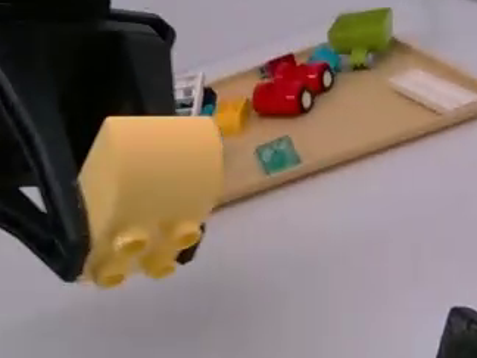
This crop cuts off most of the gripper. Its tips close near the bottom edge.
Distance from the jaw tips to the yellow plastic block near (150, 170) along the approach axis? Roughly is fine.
Around 5 centimetres to go.
